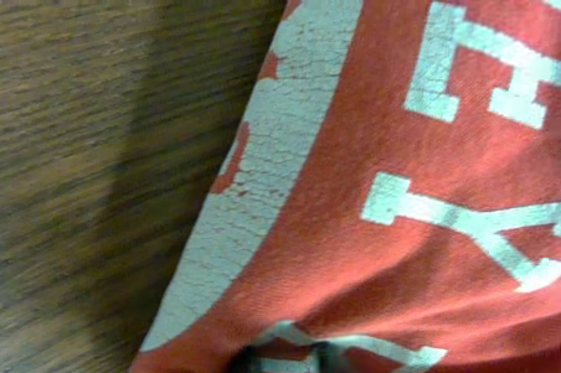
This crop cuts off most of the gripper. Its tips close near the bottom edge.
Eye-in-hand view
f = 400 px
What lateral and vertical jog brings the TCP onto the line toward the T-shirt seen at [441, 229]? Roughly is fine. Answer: right by 3cm; up by 4cm
